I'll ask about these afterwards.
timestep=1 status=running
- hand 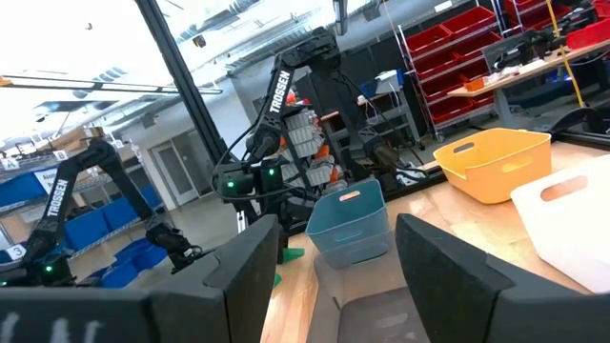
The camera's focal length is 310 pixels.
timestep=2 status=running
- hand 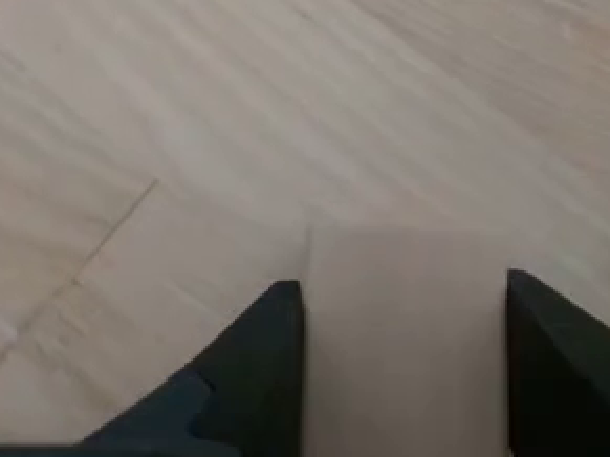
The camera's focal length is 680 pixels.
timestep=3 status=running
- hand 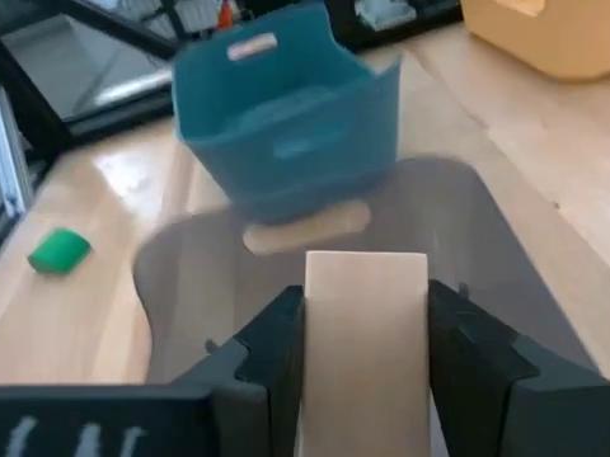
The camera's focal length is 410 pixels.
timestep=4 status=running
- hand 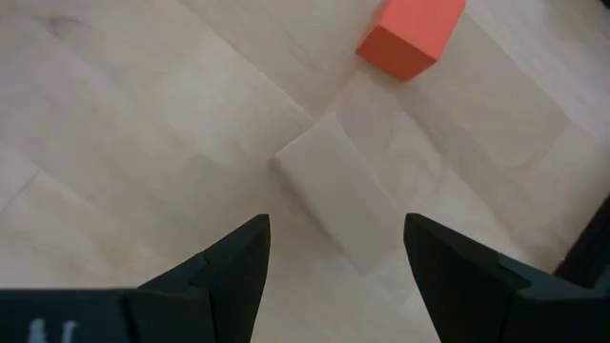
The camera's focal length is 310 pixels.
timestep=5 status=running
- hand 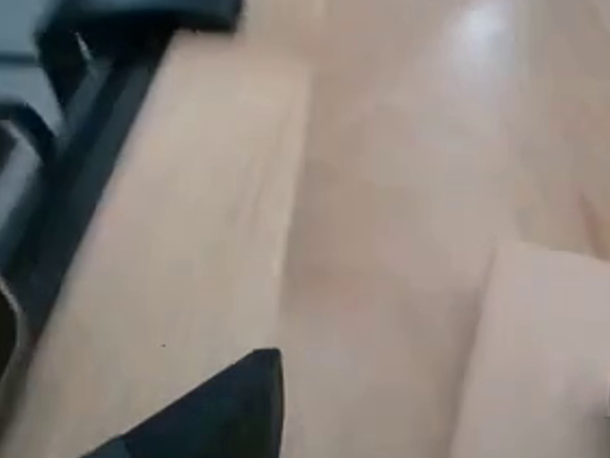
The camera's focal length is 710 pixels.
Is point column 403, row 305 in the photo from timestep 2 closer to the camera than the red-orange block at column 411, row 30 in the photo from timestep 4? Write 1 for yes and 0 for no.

1

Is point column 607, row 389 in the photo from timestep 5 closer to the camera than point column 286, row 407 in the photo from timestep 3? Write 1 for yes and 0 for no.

0

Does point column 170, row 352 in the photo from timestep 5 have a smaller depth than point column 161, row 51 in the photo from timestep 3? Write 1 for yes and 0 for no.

1

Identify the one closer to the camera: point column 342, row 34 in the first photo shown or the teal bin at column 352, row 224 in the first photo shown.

the teal bin at column 352, row 224 in the first photo shown

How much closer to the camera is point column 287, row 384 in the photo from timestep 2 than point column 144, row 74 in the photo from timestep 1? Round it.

14 feet

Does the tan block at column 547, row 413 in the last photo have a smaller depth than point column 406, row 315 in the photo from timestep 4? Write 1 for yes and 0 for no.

1

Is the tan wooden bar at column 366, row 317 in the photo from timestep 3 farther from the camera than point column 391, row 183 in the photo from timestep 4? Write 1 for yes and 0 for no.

0

